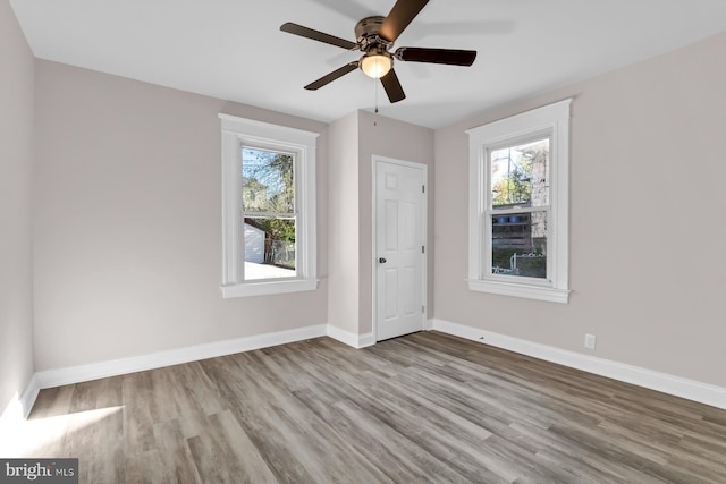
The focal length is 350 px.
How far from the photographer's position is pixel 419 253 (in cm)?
452

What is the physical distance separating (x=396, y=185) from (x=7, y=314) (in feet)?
11.6

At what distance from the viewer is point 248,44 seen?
2613mm

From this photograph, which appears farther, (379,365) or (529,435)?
(379,365)

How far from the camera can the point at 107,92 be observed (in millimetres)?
3055

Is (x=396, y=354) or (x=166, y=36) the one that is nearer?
(x=166, y=36)

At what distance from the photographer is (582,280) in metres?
3.24

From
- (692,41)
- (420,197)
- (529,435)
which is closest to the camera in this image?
(529,435)

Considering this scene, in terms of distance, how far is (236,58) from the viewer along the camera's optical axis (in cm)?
281

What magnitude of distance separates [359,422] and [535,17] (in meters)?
2.93

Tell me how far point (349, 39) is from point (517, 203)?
2.44 m

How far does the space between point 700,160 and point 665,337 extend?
1.38 meters

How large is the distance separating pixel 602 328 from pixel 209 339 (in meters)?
3.74

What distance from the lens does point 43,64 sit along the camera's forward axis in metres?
2.82

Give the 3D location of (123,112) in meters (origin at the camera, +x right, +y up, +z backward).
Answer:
(-2.14, 1.16, -3.12)

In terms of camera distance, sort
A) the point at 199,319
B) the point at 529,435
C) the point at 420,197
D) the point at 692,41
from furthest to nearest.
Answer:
the point at 420,197 > the point at 199,319 > the point at 692,41 > the point at 529,435

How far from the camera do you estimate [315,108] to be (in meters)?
3.87

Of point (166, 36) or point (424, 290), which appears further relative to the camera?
point (424, 290)

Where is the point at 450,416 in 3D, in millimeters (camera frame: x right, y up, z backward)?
(605, -1203, -2408)

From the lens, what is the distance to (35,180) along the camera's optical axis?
110 inches

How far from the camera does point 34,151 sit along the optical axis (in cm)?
277

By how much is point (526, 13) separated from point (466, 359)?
2932mm

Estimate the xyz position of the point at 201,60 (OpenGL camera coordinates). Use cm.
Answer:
(-131, 147, -284)
